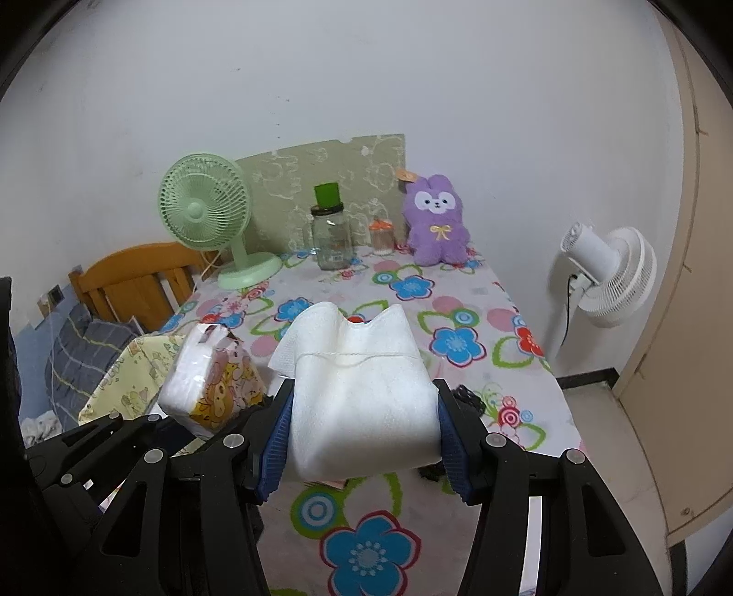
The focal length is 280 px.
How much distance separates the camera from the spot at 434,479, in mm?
228 mm.
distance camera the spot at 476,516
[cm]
19.0 cm.
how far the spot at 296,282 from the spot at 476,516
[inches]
20.9 in.
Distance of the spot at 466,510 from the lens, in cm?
19.8 cm.
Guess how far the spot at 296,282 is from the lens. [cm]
59.0 cm.
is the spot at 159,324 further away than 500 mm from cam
Yes.
